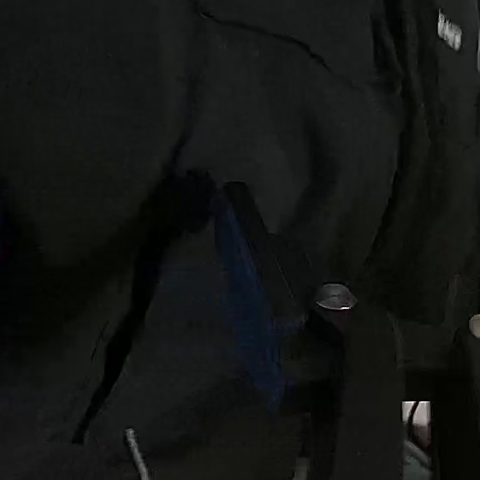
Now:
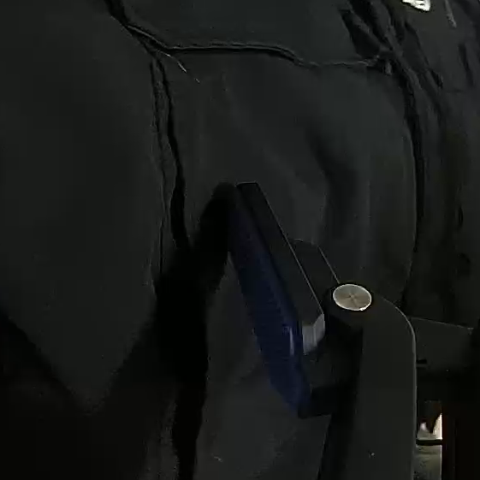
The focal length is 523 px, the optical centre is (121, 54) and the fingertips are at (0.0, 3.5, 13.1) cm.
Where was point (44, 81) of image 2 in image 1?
[102, 19]
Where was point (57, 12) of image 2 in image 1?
out of view
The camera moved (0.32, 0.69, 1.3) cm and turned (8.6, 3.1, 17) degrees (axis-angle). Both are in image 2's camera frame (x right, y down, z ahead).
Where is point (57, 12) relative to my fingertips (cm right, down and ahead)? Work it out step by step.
Same point in image 1: out of view, so can't triangulate
Depth ≈ 11.9 cm
Right of the camera = (x − centre x) × depth ÷ focal length = (57 − 121) × 11.9 ÷ 523 = -1.5 cm
Down from the camera = (y − centre y) × depth ÷ focal length = (12 − 54) × 11.9 ÷ 523 = -1.0 cm
From the fingertips = (right, down, depth) − fingertips = (-1.5, -1.0, 11.9) − (0.0, 3.5, 13.1) = (-1.5, -4.5, -1.2) cm
Between the fingers? no
